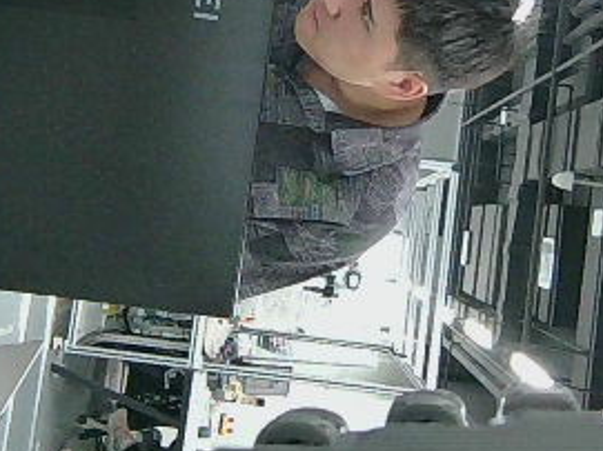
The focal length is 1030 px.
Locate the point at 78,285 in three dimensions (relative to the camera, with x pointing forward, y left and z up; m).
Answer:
(0.800, 0.170, -0.045)

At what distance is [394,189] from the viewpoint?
1.23 meters

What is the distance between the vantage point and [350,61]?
3.337ft

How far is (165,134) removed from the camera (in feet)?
2.58

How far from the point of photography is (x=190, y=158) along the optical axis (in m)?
0.79

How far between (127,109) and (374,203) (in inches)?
19.20

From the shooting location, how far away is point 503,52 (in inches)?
38.46

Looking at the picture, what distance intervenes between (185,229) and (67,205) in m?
0.09

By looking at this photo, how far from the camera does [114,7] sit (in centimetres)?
78.7

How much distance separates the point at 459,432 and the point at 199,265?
0.68 metres

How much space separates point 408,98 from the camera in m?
1.09

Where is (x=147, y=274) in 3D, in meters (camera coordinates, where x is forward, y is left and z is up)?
(0.795, 0.117, -0.037)

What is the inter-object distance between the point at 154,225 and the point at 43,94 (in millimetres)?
132

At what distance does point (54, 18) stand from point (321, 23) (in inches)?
12.63

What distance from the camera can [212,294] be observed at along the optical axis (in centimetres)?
79.9

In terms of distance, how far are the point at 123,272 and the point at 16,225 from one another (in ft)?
0.29

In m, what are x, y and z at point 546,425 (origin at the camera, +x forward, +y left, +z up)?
(0.126, -0.030, -0.024)

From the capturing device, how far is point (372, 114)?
114.4 centimetres
